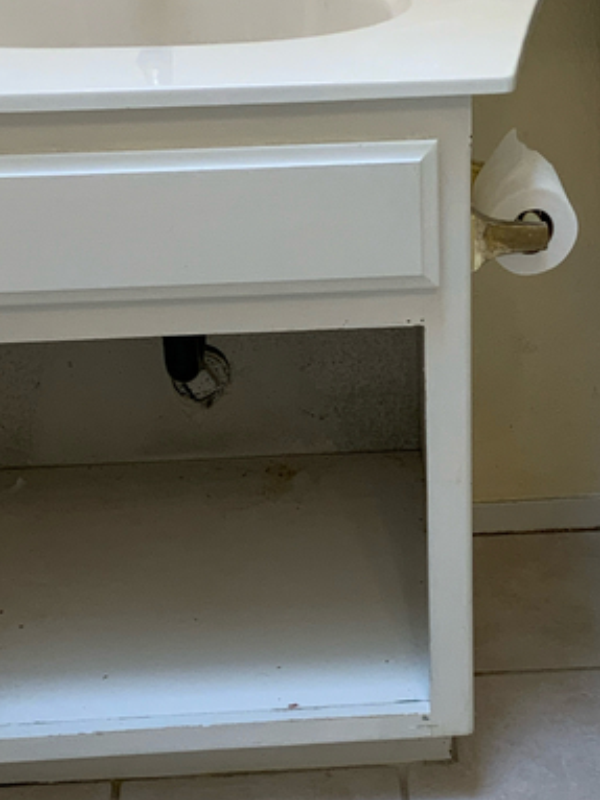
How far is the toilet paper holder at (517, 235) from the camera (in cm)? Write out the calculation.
Opposite edges: (471, 237), (552, 237)
Actual size ≈ 7.0 cm
Apparent size = 552 − 471 = 81 px
Focal length ≈ 1790 px
Depth = focal length × actual size ÷ apparent size = 1790 × 7.0 ÷ 81 = 154.7 cm
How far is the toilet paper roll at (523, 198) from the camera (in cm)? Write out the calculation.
Opposite edges: (513, 129), (513, 273)
Actual size ≈ 12.5 cm
Apparent size = 273 − 129 = 144 px
Depth = focal length × actual size ÷ apparent size = 1790 × 12.5 ÷ 144 = 155.4 cm
